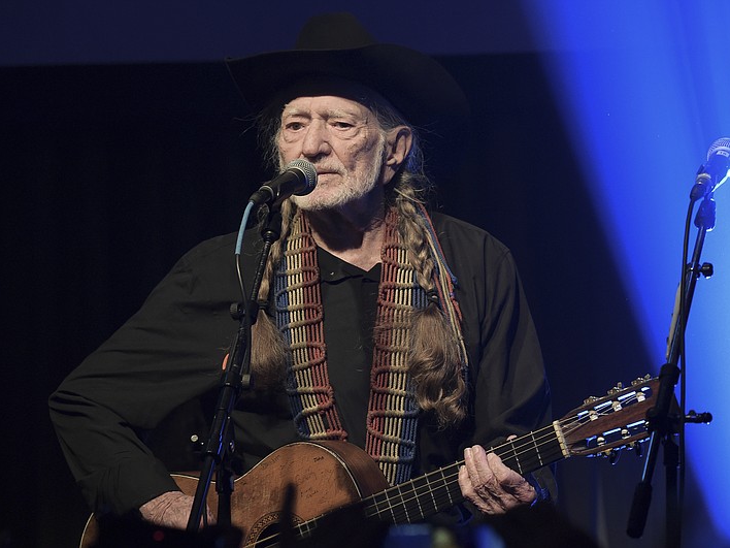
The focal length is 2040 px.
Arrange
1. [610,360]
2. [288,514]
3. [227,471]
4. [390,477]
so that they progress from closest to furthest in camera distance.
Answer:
[288,514], [227,471], [390,477], [610,360]

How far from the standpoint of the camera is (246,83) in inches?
321

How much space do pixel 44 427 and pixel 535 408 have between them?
338cm

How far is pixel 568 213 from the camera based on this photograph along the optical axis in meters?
9.24

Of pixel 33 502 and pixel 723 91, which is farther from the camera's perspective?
pixel 33 502

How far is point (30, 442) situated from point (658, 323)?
3.17m

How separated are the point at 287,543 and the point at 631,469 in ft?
19.1

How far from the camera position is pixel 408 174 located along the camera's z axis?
8.39 meters

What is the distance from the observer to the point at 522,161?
9.38m

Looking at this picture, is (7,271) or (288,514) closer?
(288,514)

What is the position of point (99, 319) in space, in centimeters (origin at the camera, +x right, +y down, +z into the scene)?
(-129, 22, 990)

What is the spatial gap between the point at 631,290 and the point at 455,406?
1.87 metres

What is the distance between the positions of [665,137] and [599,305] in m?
1.09

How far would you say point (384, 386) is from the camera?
748 centimetres

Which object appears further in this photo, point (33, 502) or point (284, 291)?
point (33, 502)

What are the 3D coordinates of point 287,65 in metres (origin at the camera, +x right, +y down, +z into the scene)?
(-0.30, -0.80, 7.87)

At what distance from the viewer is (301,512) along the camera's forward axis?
21.6 feet

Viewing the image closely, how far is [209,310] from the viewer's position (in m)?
7.87

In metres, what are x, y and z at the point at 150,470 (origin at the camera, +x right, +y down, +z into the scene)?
(-0.75, 0.68, 7.09)

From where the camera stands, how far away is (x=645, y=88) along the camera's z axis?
8556mm

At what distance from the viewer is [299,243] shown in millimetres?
8007

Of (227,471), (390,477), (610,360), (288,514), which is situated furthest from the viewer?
(610,360)

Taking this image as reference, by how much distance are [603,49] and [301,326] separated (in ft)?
6.46
